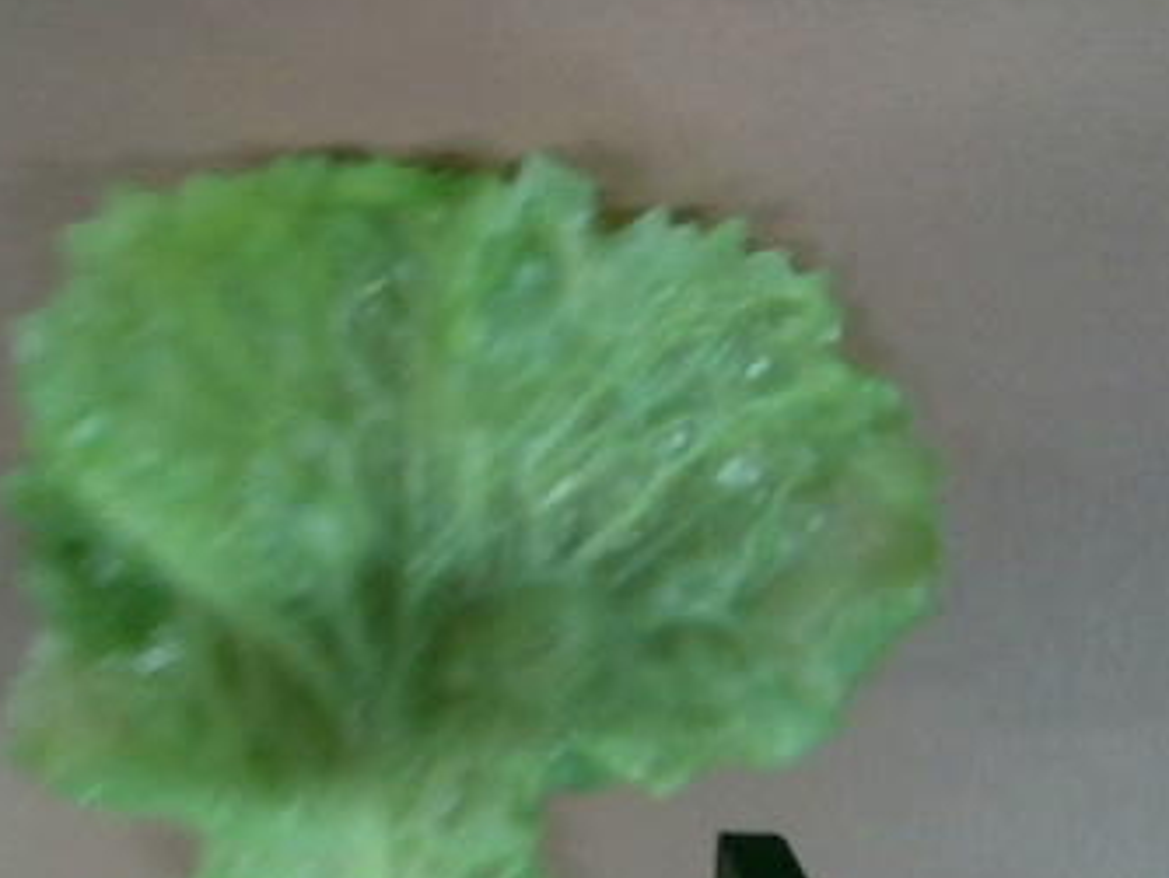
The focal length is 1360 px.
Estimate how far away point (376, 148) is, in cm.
15.5
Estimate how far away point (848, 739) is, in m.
0.20
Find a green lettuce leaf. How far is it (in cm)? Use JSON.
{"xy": [463, 540], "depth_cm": 15.9}
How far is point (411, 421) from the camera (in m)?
0.15
